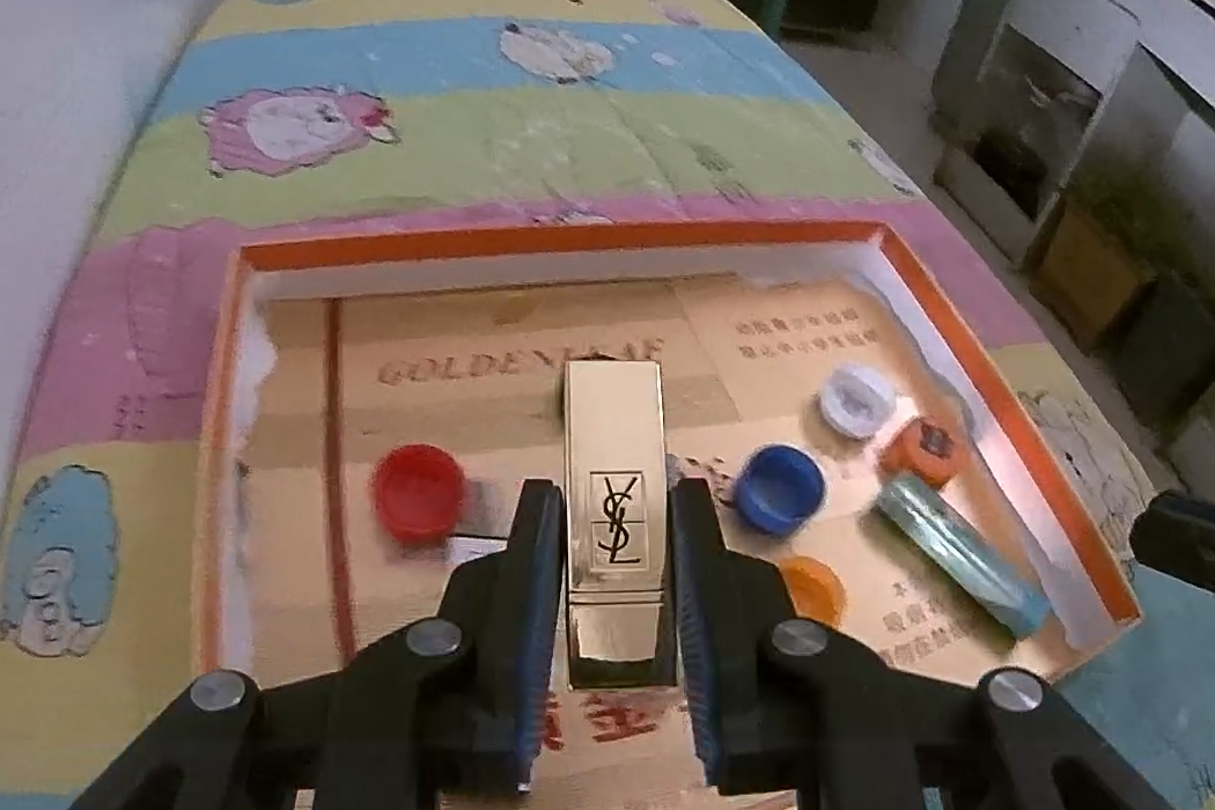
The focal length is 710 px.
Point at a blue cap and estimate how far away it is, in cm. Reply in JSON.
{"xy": [778, 492], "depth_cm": 23.7}
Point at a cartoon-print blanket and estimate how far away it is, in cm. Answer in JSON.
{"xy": [385, 101], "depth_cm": 40.7}
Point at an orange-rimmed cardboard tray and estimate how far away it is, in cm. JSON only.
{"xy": [367, 346], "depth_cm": 26.4}
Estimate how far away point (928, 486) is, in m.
0.242
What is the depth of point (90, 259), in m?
0.275
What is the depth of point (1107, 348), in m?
1.145
